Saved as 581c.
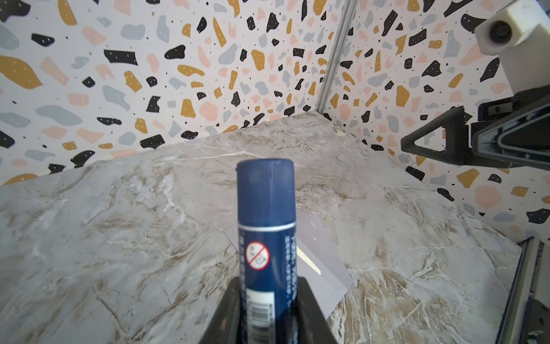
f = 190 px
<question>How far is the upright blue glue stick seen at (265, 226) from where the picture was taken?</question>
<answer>6.6 cm</answer>
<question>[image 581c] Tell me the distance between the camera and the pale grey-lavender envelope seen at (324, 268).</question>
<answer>35.6 cm</answer>
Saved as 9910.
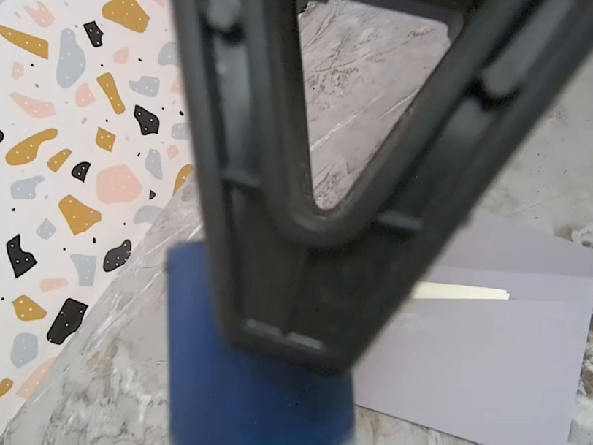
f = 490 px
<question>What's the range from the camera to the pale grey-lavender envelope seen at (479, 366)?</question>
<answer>30.8 cm</answer>
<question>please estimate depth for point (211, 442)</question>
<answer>5.7 cm</answer>
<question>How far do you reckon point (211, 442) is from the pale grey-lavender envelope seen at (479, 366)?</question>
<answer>28.6 cm</answer>
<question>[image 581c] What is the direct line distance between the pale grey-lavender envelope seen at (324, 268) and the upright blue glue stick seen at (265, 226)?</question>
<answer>33.5 cm</answer>
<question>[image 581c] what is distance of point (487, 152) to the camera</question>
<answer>14.5 cm</answer>
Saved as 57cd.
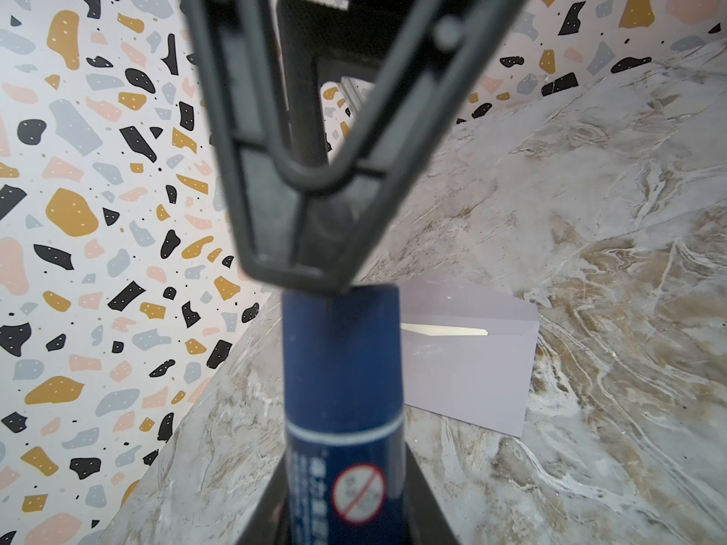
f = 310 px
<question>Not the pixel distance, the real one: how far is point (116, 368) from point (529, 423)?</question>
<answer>60.6 cm</answer>
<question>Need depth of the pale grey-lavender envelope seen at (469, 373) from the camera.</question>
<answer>31.7 cm</answer>
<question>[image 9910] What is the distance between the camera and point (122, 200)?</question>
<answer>65.5 cm</answer>
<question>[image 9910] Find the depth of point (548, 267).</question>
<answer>32.6 cm</answer>
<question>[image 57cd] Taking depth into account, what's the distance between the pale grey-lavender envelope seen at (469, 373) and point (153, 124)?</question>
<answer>61.9 cm</answer>
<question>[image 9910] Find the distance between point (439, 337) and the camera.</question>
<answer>33.4 cm</answer>
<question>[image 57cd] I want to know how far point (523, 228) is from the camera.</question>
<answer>40.3 cm</answer>
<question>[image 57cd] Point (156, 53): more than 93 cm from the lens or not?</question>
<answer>no</answer>
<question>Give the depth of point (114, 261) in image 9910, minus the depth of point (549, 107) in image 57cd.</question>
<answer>11.0 cm</answer>
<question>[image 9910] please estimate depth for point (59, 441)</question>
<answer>47.5 cm</answer>
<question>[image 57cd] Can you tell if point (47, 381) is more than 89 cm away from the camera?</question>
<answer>no</answer>
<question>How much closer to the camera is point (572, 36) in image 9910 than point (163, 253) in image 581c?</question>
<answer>29.3 cm</answer>
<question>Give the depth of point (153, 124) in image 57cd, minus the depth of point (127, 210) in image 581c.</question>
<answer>14.7 cm</answer>
